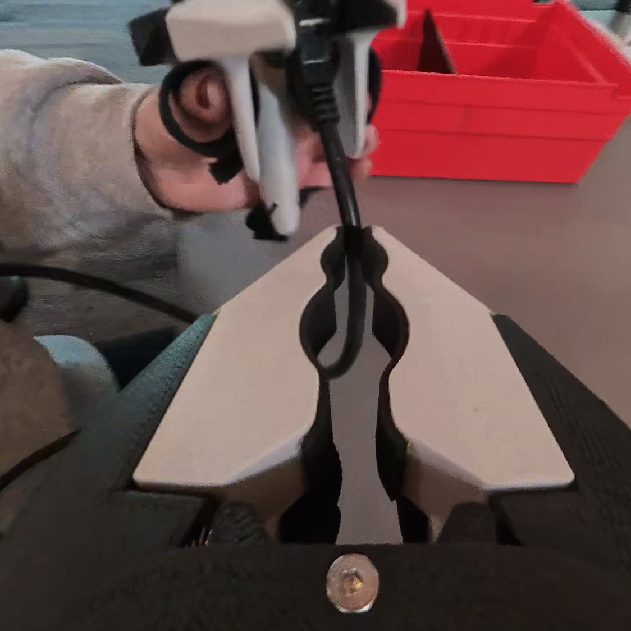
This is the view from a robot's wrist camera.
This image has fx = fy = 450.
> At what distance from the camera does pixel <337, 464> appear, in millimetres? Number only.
246
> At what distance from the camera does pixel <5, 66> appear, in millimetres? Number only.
250
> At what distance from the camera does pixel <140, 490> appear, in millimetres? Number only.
70
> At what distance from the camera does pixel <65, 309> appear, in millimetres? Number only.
1181
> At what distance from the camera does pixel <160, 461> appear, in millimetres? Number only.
73
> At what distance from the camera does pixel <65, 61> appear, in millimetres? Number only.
246
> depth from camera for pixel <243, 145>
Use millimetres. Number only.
158
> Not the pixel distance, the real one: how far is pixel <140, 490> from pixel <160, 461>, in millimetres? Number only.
5
